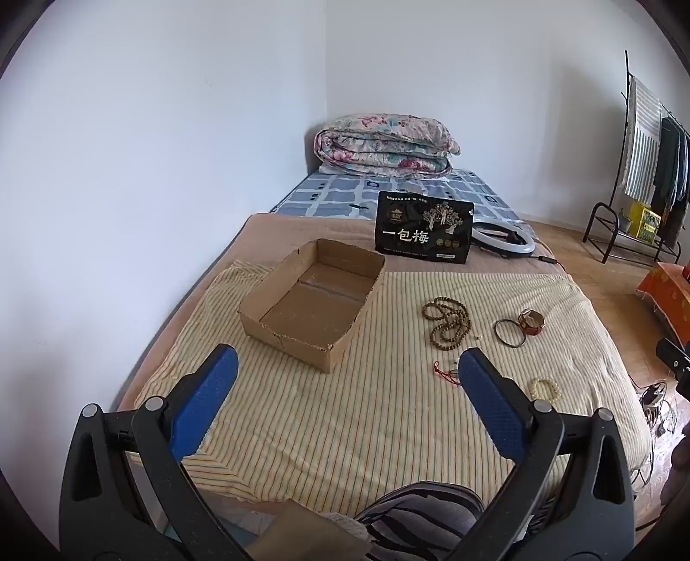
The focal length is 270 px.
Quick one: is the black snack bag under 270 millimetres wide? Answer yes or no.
Yes.
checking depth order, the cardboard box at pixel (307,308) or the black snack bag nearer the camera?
cardboard box
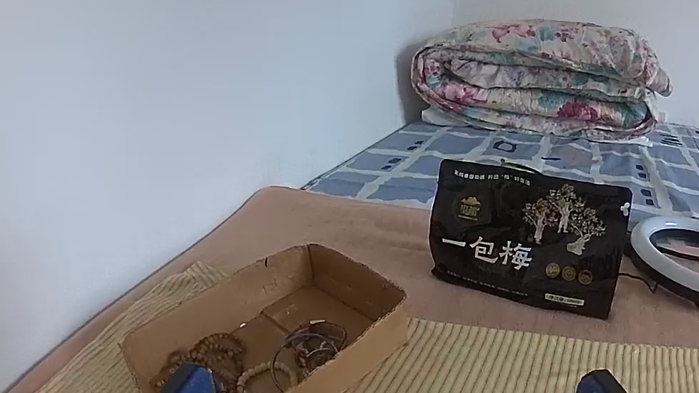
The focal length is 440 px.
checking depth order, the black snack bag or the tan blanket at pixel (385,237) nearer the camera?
black snack bag
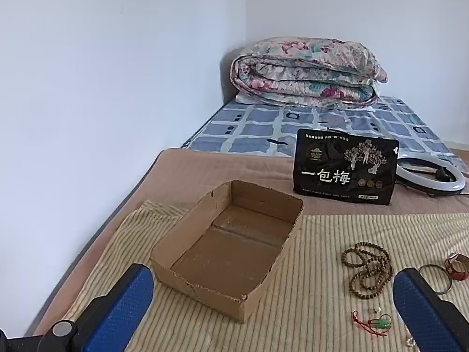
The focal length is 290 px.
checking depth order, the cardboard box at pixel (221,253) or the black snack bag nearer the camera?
cardboard box
